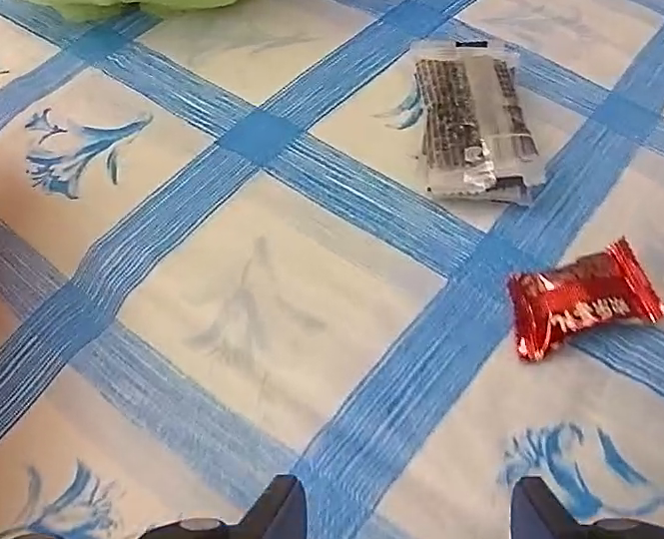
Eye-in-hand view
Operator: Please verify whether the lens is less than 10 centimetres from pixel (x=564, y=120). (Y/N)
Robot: N
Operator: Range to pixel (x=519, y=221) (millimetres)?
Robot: 280 millimetres
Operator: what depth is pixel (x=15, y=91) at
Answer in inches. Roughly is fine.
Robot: 13 inches
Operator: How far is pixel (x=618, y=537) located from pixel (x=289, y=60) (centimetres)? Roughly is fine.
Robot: 29 centimetres
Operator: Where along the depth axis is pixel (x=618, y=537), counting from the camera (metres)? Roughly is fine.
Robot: 0.09 metres
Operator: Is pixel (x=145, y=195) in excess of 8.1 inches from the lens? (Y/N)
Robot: Y
